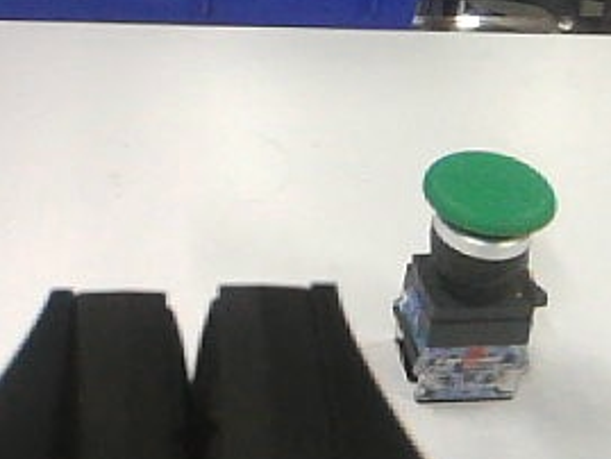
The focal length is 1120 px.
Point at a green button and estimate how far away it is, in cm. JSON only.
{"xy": [491, 196], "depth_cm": 31.6}
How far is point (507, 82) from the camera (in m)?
0.52
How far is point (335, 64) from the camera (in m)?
0.53
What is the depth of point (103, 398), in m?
0.09
